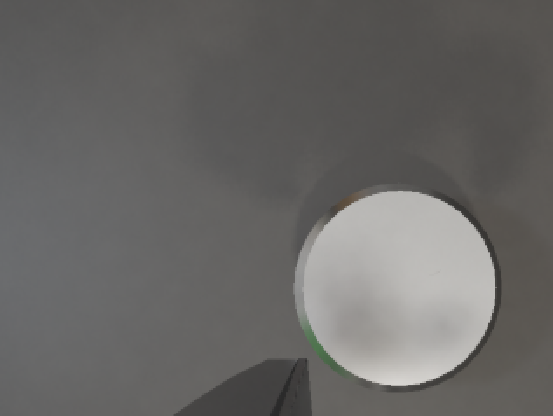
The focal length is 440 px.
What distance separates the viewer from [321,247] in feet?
0.557

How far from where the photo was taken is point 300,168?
0.696ft

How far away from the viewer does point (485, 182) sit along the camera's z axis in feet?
0.646

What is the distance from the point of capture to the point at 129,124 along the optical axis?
0.232 m

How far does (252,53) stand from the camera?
227 mm

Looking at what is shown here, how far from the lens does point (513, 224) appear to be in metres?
0.191

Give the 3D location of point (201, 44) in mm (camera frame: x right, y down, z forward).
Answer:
(-44, -90, 233)

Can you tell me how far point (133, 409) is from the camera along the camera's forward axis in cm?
20.8

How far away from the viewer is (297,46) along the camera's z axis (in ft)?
0.734

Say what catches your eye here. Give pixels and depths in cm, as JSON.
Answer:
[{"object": "can", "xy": [398, 287], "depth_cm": 16.2}]

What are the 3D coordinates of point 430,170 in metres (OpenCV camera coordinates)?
(0.073, -0.019, 0.202)
